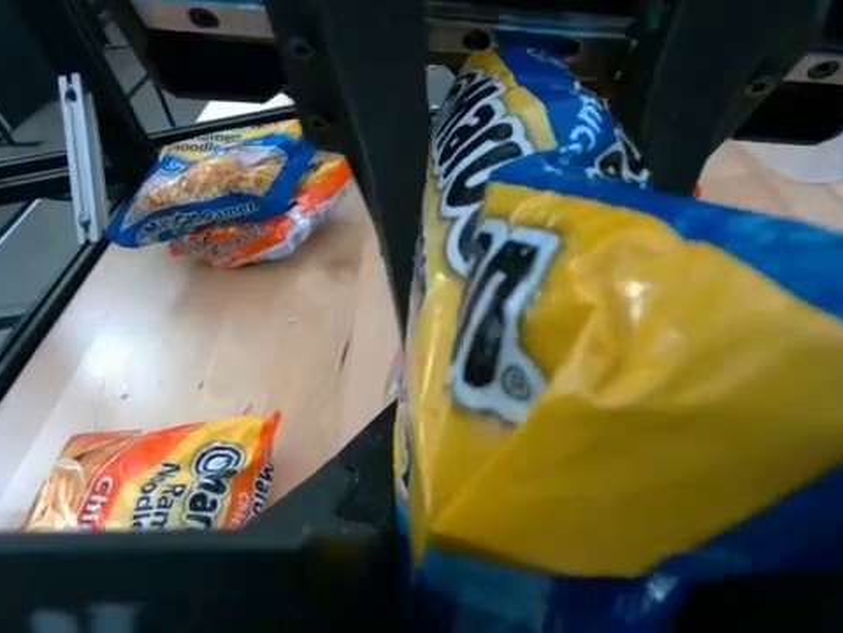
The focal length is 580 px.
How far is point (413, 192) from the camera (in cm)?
10.9
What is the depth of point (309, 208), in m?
0.405
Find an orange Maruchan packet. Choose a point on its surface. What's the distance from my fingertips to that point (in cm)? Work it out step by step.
Where the fingertips would meet: at (498, 414), depth ≈ 10.9 cm
Orange Maruchan packet: at (180, 477), depth ≈ 24.1 cm
Forward = object depth − fingertip depth = 24.1 − 10.9 = 13.2 cm
Right of the fingertips ≈ -12.2 cm
Down from the fingertips ≈ 4.9 cm
Total distance = √(forward² + right² + down²) = √(13.2² + (-12.2)² + 4.9²) = 18.6 cm
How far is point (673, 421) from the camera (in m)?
0.044
